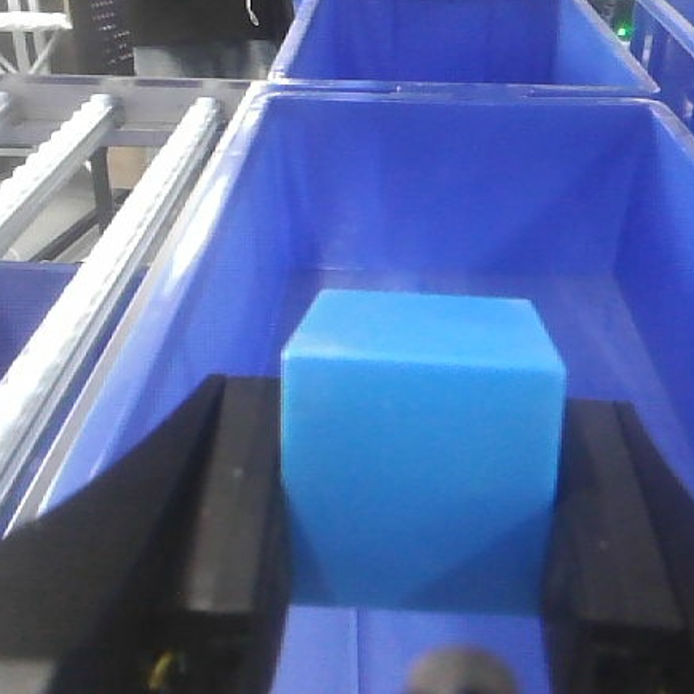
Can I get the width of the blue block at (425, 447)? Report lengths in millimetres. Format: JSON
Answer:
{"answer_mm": 34}
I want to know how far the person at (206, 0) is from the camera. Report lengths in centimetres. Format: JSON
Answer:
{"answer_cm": 176.8}
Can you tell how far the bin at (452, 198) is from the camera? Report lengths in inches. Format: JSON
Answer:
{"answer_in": 27.2}
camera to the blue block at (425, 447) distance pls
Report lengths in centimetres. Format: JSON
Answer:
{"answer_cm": 9.6}
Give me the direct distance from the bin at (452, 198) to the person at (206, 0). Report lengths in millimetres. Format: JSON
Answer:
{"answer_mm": 1298}
